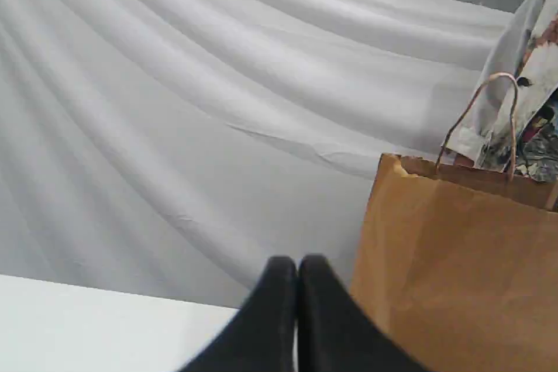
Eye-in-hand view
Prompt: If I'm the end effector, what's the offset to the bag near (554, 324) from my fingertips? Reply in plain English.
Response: You'd move 15.2 cm to the right, 12.2 cm down and 15.3 cm forward.

